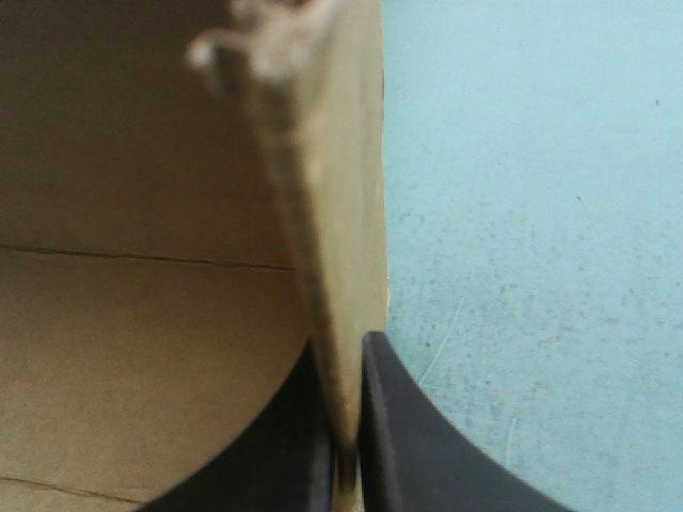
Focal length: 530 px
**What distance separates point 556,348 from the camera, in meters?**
0.248 m

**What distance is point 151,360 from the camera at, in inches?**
8.4 in

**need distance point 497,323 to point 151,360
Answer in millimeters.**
159 mm

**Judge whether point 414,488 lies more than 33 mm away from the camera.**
yes

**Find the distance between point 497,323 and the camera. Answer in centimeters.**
25.7 cm

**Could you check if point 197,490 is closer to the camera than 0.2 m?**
yes

